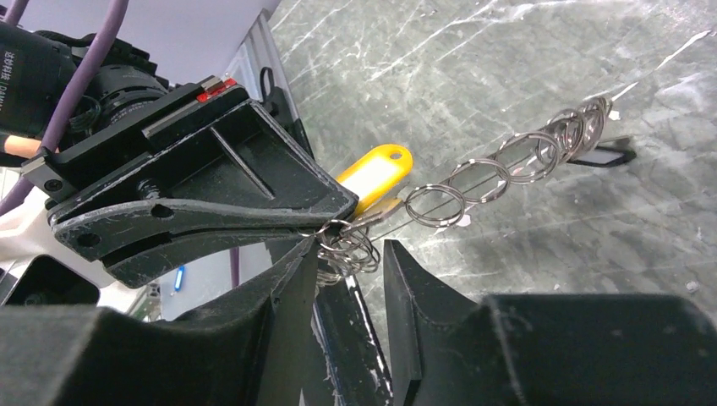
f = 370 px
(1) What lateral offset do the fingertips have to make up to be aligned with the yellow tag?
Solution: right: 1.1cm
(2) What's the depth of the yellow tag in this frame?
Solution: about 16.2cm
